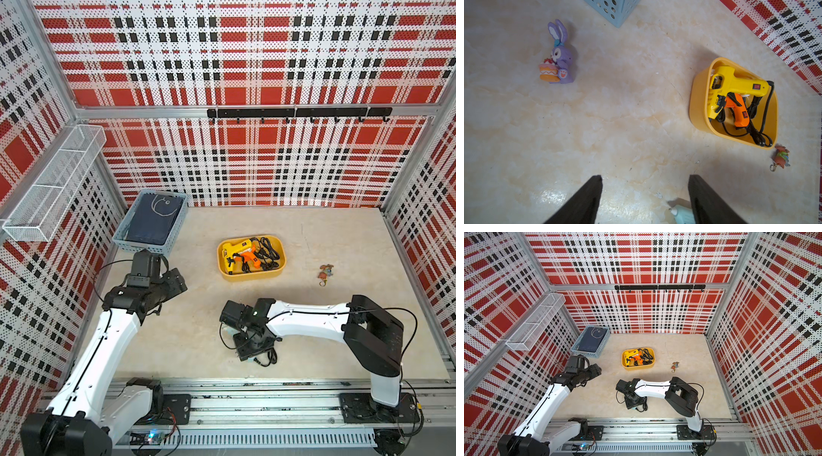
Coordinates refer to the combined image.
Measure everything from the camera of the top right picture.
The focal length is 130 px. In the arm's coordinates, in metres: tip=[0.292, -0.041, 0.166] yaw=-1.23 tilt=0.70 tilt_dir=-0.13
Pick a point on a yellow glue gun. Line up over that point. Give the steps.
Yellow glue gun: pixel (734, 83)
Spot straight below the gripper: (614, 150)
Gap right in the image ≈ 0.224 m
Gap up in the image ≈ 0.123 m
Image right, in the arm's axes = (cos(yaw), sin(yaw)) = (cos(-1.23), sin(-1.23)) = (0.334, -0.942)
Image up, in the arm's axes = (-sin(yaw), cos(yaw)) = (0.942, 0.334)
Move = gap right × image right + gap up × image up = 0.224 × (0.334, -0.942) + 0.123 × (0.942, 0.334) = (0.191, -0.170) m
Goal = tip + move = (0.292, -0.041) + (0.191, -0.170) = (0.483, -0.211) m
Length of the move = √(0.191² + (-0.170)²) = 0.256 m
Lined up before the move (within 0.02 m)? 0.256 ≥ 0.02, so no
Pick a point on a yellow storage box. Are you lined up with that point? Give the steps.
Yellow storage box: pixel (698, 100)
Spot straight below the gripper: (614, 150)
Gap right in the image ≈ 0.165 m
Gap up in the image ≈ 0.093 m
Image right, in the arm's axes = (cos(yaw), sin(yaw)) = (cos(-1.23), sin(-1.23)) = (0.334, -0.942)
Image up, in the arm's axes = (-sin(yaw), cos(yaw)) = (0.942, 0.334)
Move = gap right × image right + gap up × image up = 0.165 × (0.334, -0.942) + 0.093 × (0.942, 0.334) = (0.143, -0.124) m
Goal = tip + move = (0.292, -0.041) + (0.143, -0.124) = (0.435, -0.165) m
Length of the move = √(0.143² + (-0.124)²) = 0.189 m
Lined up (within 0.02 m)? 0.189 ≥ 0.02, so no
